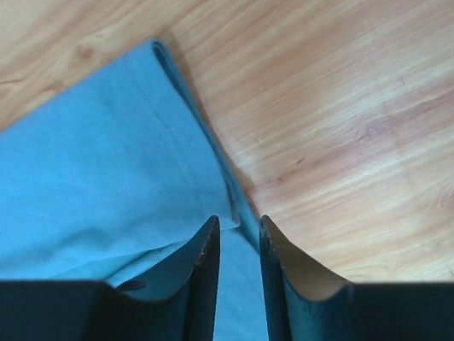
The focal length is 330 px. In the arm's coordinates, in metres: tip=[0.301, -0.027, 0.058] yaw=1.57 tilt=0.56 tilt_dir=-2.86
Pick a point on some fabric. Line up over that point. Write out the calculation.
Fabric: at (96, 185)
Spot straight below the gripper: (253, 191)
Gap right in the image ≈ -0.097 m
Gap up in the image ≈ -0.001 m
Image right, in the arm's axes = (cos(yaw), sin(yaw)) = (cos(1.57), sin(1.57)) = (0.001, 1.000)
Image up, in the arm's axes = (-sin(yaw), cos(yaw)) = (-1.000, 0.001)
Move = gap right × image right + gap up × image up = -0.097 × (0.001, 1.000) + (-0.001) × (-1.000, 0.001) = (0.001, -0.097) m
Target = tip + move = (0.301, -0.027) + (0.001, -0.097) = (0.302, -0.124) m
Distance to move = √(0.001² + (-0.097)²) = 0.097 m
Lined up before moving (within 0.02 m)? 0.097 ≥ 0.02, so no
